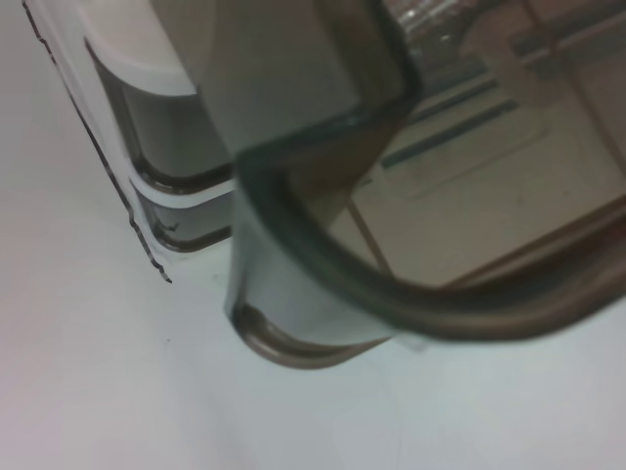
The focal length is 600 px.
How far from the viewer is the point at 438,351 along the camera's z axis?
1.034 ft

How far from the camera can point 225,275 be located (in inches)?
12.27

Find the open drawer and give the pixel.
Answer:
(323,236)
